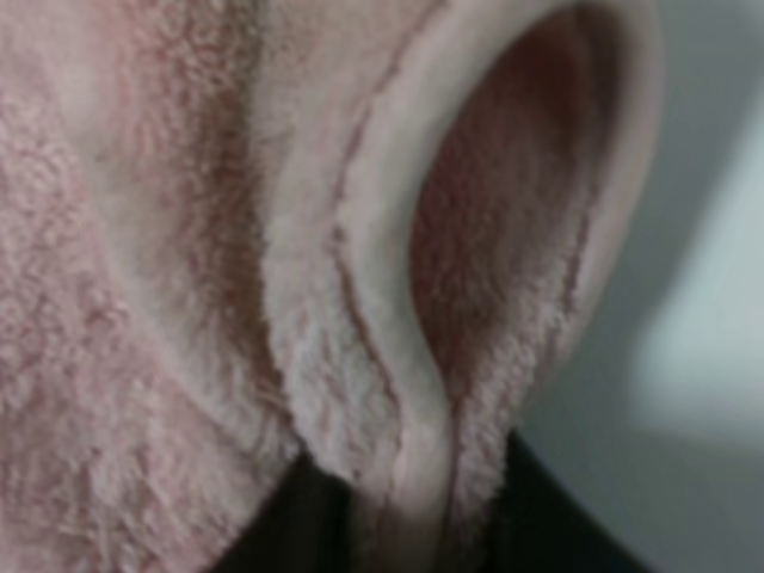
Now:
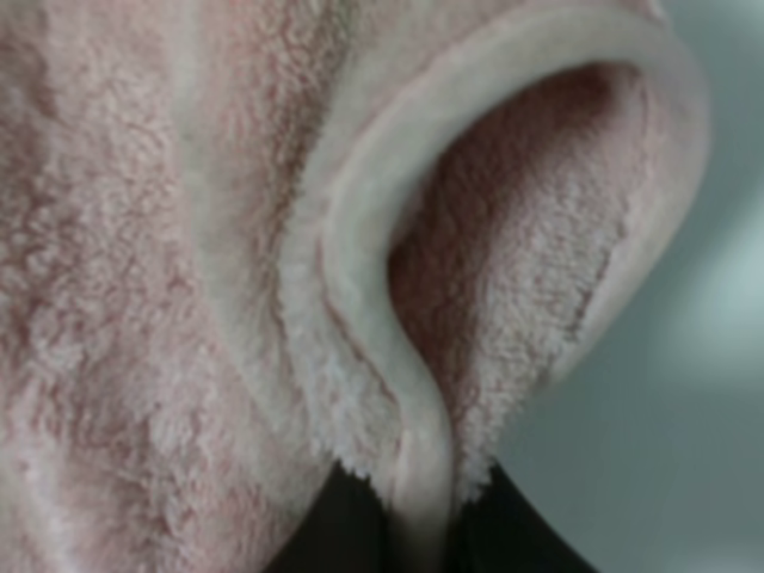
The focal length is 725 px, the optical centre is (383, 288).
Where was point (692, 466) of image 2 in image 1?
out of view
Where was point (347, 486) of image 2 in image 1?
on the gripper
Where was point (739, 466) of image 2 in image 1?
out of view
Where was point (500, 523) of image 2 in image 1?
on the gripper
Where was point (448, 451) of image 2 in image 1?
moved
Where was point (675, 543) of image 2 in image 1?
out of view
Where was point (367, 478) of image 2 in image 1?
moved
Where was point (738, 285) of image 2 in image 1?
out of view
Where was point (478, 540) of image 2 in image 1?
on the gripper
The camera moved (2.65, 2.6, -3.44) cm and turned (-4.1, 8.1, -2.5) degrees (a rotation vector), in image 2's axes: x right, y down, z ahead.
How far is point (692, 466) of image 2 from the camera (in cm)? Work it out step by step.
In image 1: out of view, so can't triangulate
Depth ≈ 15.1 cm
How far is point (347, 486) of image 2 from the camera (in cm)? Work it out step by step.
In image 1: it moves with the camera, so can't triangulate
Depth ≈ 9.8 cm
